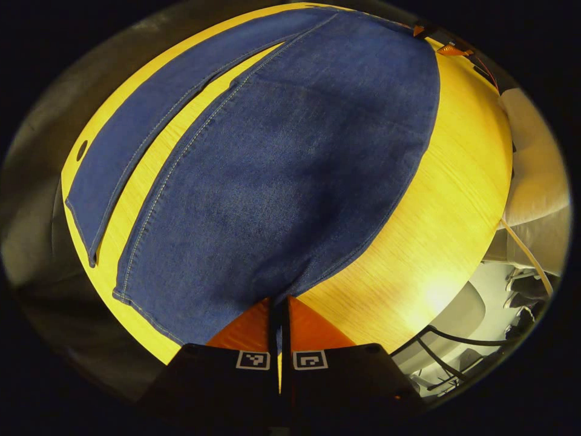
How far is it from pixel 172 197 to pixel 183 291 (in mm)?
97

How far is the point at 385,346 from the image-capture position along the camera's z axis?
0.400 feet

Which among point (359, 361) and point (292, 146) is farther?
point (292, 146)

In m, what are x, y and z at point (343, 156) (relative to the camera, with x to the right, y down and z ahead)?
(0.039, -0.051, 0.132)

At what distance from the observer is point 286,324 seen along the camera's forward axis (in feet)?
0.31

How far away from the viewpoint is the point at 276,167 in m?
0.14

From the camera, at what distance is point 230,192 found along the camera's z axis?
0.462 feet

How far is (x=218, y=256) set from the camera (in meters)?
0.14

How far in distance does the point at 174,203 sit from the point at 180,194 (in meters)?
0.01

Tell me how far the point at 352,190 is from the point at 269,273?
9.1 centimetres

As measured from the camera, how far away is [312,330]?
87 mm

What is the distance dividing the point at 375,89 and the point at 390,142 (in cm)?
6.7

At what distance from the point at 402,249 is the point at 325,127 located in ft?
0.39

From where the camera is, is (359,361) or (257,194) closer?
(359,361)

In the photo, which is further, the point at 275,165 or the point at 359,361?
the point at 275,165

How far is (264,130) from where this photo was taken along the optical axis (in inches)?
5.52

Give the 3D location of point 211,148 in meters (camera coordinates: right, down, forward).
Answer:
(-0.067, -0.068, 0.146)

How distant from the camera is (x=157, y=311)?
14.5cm

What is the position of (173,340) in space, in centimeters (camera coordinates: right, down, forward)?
(-12.8, 15.4, 14.3)

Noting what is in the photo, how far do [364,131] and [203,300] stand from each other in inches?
8.11

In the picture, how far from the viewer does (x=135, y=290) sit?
14.9 centimetres
